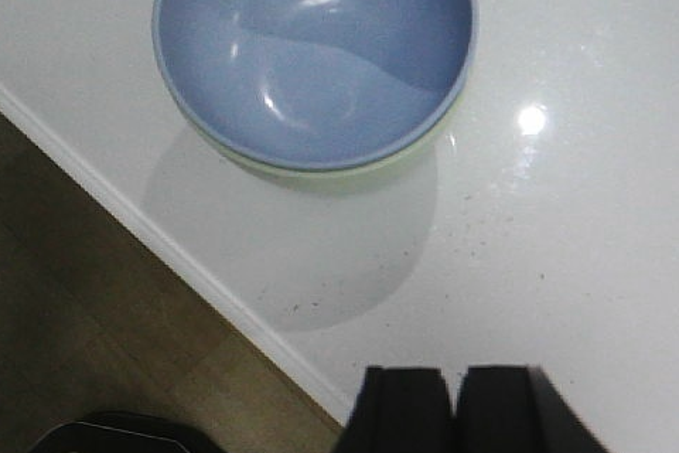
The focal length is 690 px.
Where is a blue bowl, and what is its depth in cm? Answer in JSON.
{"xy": [314, 27], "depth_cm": 35.3}
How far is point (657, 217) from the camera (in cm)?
34.9
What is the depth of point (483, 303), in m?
0.327
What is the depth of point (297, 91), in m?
0.347
